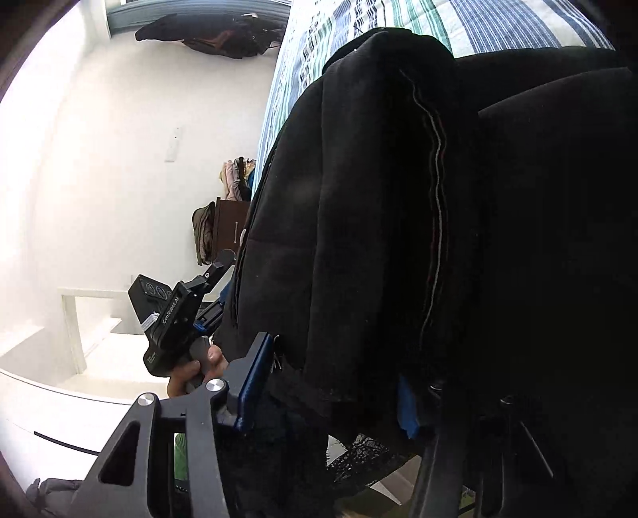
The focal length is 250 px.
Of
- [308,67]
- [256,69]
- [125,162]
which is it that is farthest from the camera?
[256,69]

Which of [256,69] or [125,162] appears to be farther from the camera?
[256,69]

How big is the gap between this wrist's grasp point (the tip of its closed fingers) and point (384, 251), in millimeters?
68

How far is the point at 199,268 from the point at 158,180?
76.4 centimetres

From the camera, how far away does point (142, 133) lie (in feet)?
4.249

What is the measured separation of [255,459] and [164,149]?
2029mm

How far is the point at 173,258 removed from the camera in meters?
1.571

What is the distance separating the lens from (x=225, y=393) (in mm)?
75

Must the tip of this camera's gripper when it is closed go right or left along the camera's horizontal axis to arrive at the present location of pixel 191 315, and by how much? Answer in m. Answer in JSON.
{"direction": "left", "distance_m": 0.140}

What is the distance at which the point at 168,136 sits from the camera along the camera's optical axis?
1.405m

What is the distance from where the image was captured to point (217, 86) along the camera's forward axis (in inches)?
58.16

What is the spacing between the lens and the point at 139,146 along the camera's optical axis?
51.57 inches

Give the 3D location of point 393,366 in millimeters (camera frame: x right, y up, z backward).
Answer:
(30, -39, -95)

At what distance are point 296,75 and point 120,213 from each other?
176.8 cm

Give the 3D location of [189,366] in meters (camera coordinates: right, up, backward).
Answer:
(-0.150, -0.104, -0.234)

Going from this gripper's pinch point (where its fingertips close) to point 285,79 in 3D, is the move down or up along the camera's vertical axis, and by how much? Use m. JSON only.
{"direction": "up", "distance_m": 0.509}

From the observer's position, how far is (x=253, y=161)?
1484 mm

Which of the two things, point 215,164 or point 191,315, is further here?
point 215,164

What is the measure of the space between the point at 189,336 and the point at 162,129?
6.522 feet

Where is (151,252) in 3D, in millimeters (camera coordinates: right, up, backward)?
(-1269, 165, -1494)

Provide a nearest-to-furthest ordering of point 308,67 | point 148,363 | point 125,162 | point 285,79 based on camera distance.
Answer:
point 148,363
point 308,67
point 285,79
point 125,162

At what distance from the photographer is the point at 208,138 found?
1.545m

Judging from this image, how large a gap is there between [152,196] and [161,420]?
194.0 cm

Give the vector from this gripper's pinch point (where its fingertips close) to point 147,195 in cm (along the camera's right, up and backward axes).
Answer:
(-130.5, 62.6, -129.2)

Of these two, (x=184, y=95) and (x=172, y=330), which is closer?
(x=172, y=330)

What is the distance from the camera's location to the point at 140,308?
22.7 cm

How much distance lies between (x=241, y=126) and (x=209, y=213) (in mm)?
841
